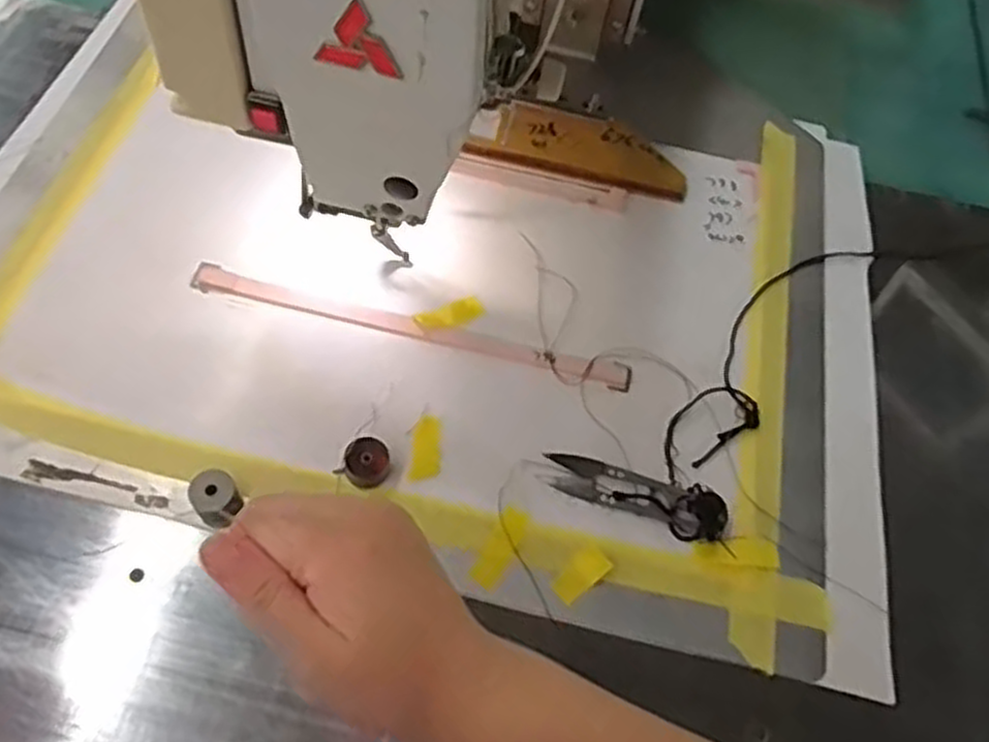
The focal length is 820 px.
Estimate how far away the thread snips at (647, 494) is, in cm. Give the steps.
Opposite edges: (549, 481), (728, 524)
Physical span ≈ 10.1 cm
Span in the image = √((728 − 549)² + (524 − 481)²) = 184 px
Distance from the camera = focal length × physical span / span in the image = 820 × 10.1 / 184 = 45.0 cm
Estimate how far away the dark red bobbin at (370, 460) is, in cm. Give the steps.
Opposite edges: (367, 436), (367, 489)
Physical span ≈ 2.9 cm
Span in the image = 489 − 436 = 53 px
Distance from the camera = focal length × physical span / span in the image = 820 × 2.9 / 53 = 44.9 cm
